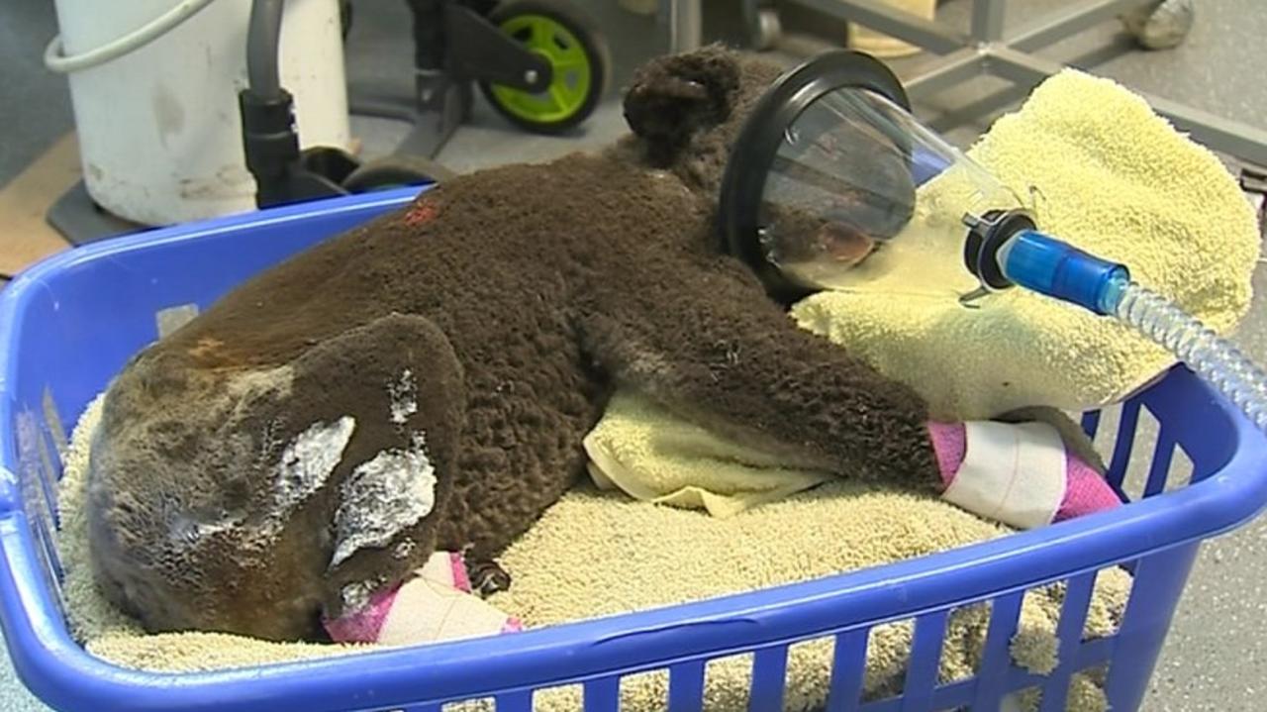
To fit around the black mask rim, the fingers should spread 12cm.
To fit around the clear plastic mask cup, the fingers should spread 13cm.
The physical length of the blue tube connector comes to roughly 6cm.
